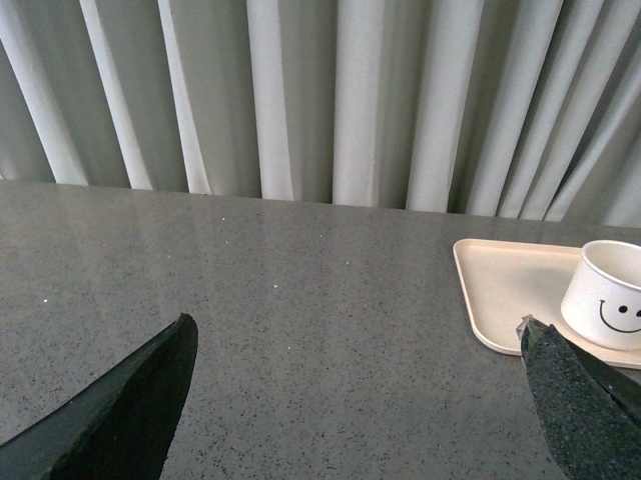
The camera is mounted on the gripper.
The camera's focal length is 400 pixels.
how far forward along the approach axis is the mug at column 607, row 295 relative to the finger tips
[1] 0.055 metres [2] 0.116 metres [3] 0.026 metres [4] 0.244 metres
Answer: 4
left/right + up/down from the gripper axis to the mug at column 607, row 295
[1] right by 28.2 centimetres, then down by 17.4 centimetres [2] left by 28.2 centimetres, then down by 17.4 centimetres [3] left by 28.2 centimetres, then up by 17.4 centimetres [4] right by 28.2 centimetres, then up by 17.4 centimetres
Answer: 1
